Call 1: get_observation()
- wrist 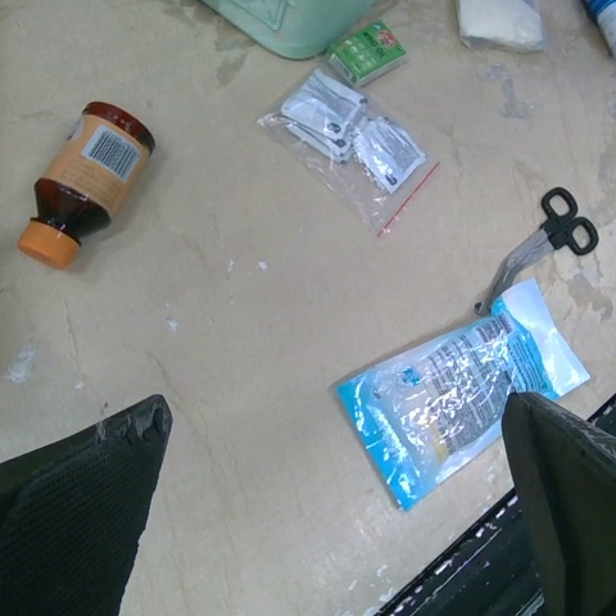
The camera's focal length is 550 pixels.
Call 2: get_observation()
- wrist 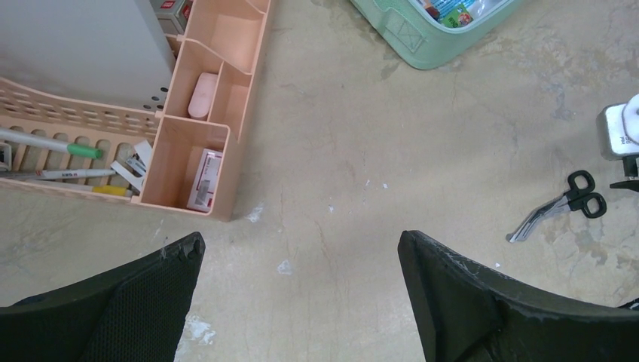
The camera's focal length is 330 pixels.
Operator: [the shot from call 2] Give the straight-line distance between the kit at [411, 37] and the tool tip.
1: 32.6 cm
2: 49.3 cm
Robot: 1
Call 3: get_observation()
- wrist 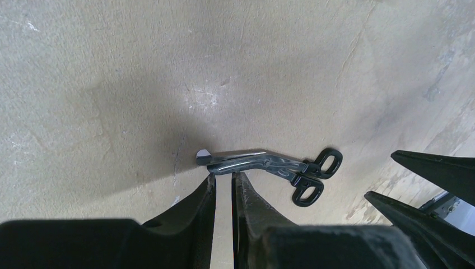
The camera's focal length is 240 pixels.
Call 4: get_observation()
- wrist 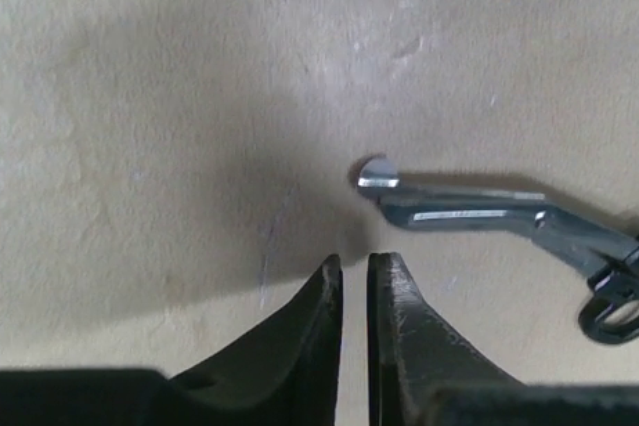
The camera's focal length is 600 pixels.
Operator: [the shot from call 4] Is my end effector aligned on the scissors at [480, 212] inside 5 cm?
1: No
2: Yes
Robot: 2
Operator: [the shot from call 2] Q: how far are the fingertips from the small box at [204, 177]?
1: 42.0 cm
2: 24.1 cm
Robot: 2
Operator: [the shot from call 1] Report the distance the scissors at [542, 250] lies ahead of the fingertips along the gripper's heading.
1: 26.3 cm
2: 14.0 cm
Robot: 1
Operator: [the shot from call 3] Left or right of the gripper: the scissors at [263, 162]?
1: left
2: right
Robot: 2
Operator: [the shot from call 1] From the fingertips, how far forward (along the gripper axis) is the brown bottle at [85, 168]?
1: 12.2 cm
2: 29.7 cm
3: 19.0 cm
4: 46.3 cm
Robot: 3
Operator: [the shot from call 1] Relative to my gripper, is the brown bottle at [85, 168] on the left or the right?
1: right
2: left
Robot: 2
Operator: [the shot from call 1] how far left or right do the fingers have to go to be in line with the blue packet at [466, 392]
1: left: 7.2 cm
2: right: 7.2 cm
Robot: 2
